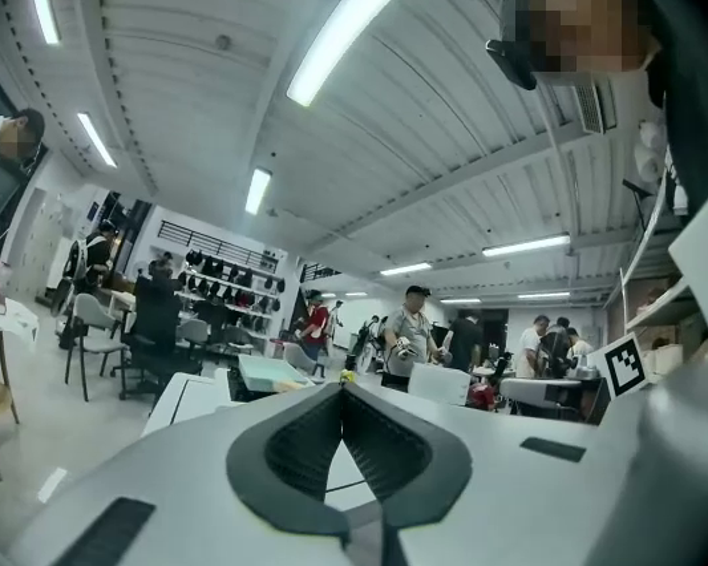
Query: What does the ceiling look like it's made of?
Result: White-painted corrugated metal
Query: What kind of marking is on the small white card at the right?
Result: It has a blocky black-and-white square pattern, like a printed marker code.
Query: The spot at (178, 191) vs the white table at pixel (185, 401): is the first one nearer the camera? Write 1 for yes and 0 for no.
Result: 0
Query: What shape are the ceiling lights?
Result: They are long, narrow rectangles.
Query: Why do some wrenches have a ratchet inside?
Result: A ratchet lets you keep turning a fastener in one direction without lifting the wrench off and repositioning it.
